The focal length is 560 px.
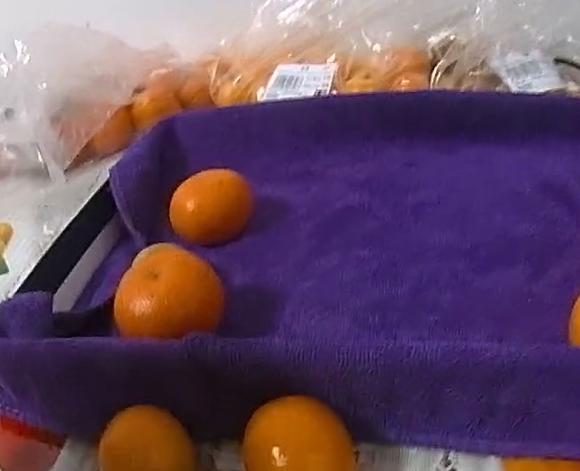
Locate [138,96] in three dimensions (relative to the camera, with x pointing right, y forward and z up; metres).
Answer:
(-0.122, 0.430, 0.117)

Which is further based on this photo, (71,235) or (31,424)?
(71,235)

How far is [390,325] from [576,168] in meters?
0.150

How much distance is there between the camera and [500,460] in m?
0.147

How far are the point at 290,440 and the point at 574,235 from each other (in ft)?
0.525

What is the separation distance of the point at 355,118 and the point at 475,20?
143mm

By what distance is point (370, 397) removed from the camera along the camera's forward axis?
14.9 centimetres

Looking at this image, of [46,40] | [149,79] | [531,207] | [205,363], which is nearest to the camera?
[205,363]

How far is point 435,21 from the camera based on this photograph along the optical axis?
0.388 m

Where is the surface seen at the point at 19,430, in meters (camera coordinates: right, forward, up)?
(-0.117, 0.204, -0.072)

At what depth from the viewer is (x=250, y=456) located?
5.63 inches

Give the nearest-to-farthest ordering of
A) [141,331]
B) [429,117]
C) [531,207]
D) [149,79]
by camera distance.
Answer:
[141,331]
[531,207]
[429,117]
[149,79]

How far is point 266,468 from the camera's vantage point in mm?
139

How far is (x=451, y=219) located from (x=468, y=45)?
0.183 metres

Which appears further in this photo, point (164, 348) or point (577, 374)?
point (164, 348)

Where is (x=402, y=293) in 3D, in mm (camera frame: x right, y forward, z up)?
(44, 213, -22)

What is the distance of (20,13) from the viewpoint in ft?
1.685

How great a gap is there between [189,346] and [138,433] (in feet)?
0.100

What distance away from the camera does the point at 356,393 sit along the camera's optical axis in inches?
5.91

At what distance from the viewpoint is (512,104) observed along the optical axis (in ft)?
0.957

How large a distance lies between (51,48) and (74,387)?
0.259m

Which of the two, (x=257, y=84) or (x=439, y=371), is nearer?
(x=439, y=371)

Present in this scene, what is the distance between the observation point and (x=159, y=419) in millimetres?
159
